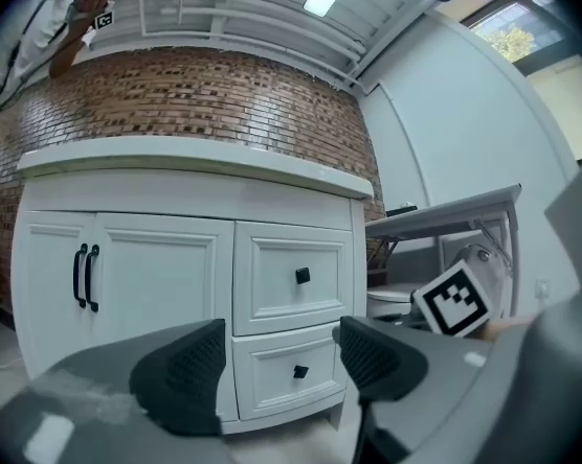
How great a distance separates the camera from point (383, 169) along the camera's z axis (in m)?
1.183

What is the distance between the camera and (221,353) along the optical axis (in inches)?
2.91

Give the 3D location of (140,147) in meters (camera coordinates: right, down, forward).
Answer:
(-0.267, -0.157, 0.195)

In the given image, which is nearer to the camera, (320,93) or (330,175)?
(330,175)

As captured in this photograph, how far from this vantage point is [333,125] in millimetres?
1113

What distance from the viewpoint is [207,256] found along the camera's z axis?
0.257 m

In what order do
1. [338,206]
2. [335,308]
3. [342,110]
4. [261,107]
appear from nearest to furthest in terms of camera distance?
[335,308] → [338,206] → [261,107] → [342,110]

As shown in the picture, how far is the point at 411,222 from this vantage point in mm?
520

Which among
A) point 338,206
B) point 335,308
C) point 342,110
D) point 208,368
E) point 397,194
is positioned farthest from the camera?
point 342,110

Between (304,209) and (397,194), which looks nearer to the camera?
(304,209)

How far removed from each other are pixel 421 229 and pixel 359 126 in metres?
1.183

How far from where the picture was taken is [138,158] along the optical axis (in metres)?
0.200

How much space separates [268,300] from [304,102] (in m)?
1.381

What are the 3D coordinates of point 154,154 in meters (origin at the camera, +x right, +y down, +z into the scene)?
(-0.238, -0.141, 0.206)

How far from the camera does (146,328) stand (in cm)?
18.5

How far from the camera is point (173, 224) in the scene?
0.239m

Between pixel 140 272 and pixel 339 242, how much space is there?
1.373 ft

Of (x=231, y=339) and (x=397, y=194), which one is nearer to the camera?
(x=231, y=339)

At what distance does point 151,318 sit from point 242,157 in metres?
0.341

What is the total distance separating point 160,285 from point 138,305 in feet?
0.193

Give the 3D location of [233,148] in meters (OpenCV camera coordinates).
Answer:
(-0.106, -0.160, 0.270)

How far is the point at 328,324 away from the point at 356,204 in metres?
0.316

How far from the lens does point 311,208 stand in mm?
362
